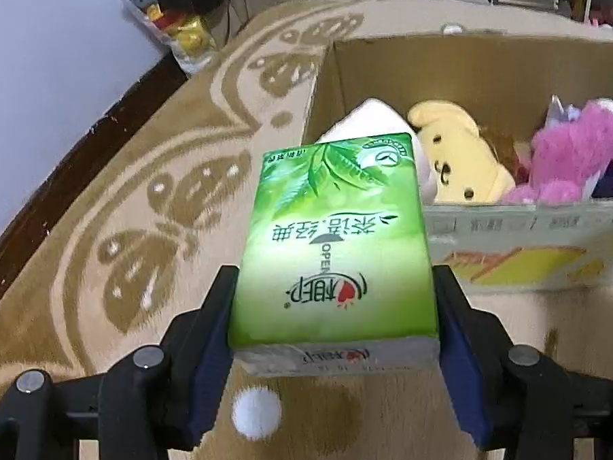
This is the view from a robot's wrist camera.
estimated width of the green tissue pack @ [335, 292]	1.9 in.
